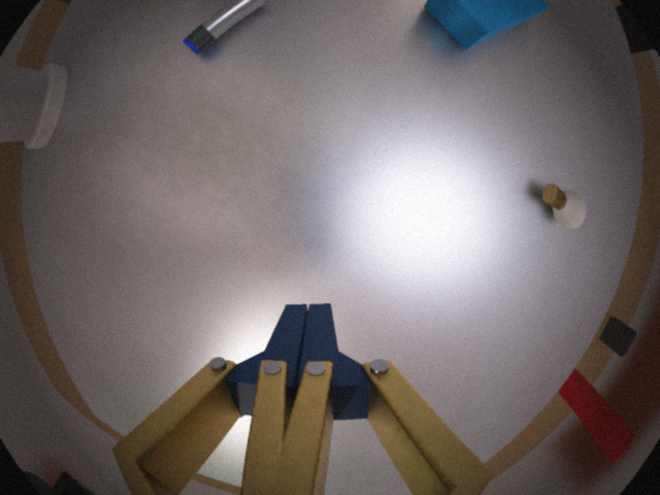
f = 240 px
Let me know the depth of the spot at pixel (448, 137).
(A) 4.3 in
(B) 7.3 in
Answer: A
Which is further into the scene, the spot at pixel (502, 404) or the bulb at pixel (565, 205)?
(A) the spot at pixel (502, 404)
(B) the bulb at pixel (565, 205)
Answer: A
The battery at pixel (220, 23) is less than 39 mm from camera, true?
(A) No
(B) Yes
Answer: A
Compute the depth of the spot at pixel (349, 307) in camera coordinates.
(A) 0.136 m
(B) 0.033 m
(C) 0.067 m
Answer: A
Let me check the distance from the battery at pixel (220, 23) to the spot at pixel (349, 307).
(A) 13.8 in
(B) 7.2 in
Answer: B
